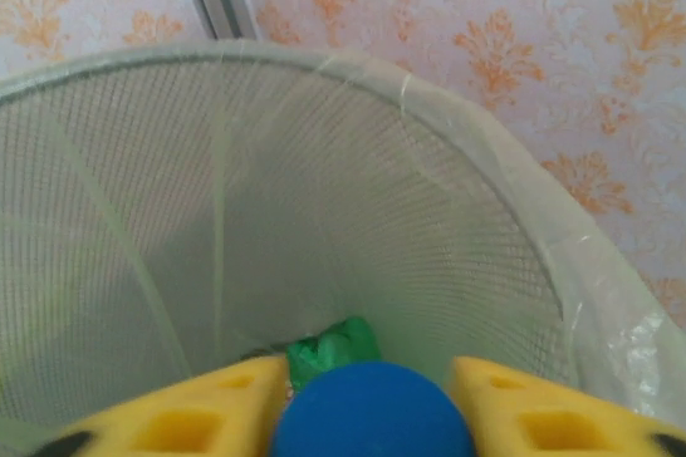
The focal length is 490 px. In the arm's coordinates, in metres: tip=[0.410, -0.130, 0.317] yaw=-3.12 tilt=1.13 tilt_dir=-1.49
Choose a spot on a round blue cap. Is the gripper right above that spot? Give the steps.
Round blue cap: pixel (372, 452)
Spot straight below the gripper: (372, 381)
Gap right in the image ≈ 0.003 m
Gap up in the image ≈ -0.016 m
Image right, in the arm's axes = (cos(yaw), sin(yaw)) = (cos(-3.12), sin(-3.12)) = (-1.000, -0.022)
Image up, in the arm's axes = (-sin(yaw), cos(yaw)) = (0.022, -1.000)
Move = gap right × image right + gap up × image up = 0.003 × (-1.000, -0.022) + (-0.016) × (0.022, -1.000) = (-0.003, 0.016) m
Target = tip + move = (0.410, -0.130) + (-0.003, 0.016) = (0.407, -0.114) m
Distance to move = √((-0.003)² + 0.016²) = 0.016 m
Lined up (within 0.02 m)? 0.016 < 0.02, so yes
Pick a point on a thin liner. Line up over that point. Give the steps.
Thin liner: pixel (567, 276)
Spot straight below the gripper: (372, 381)
Gap right in the image ≈ 0.043 m
Gap up in the image ≈ 0.023 m
Image right, in the arm's axes = (cos(yaw), sin(yaw)) = (cos(-3.12), sin(-3.12)) = (-1.000, -0.022)
Image up, in the arm's axes = (-sin(yaw), cos(yaw)) = (0.022, -1.000)
Move = gap right × image right + gap up × image up = 0.043 × (-1.000, -0.022) + 0.023 × (0.022, -1.000) = (-0.042, -0.024) m
Target = tip + move = (0.410, -0.130) + (-0.042, -0.024) = (0.368, -0.154) m
Distance to move = √((-0.042)² + (-0.024)²) = 0.048 m
Lined up before the move (within 0.02 m)? 0.048 ≥ 0.02, so no
